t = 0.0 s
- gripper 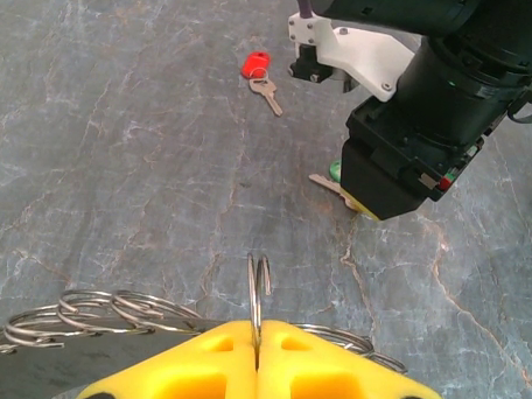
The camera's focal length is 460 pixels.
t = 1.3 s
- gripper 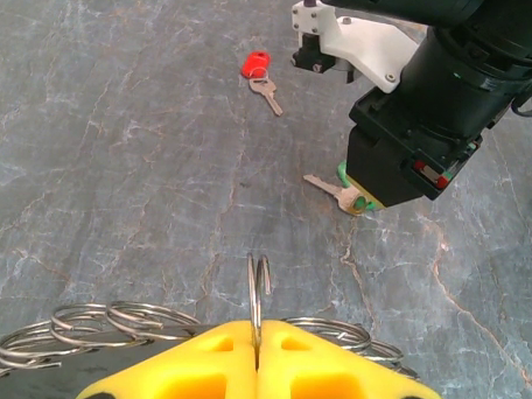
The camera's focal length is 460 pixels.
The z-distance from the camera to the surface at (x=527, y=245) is 0.364m.
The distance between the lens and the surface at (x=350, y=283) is 0.309m.
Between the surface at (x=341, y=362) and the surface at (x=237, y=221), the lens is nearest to the surface at (x=341, y=362).
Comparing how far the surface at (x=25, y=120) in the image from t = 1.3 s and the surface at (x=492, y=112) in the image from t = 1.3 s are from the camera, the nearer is the surface at (x=492, y=112) in the image from t = 1.3 s.
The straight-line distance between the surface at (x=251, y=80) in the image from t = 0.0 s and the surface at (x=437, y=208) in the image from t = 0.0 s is 0.202m.
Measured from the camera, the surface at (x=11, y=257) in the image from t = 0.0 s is 0.272m away.
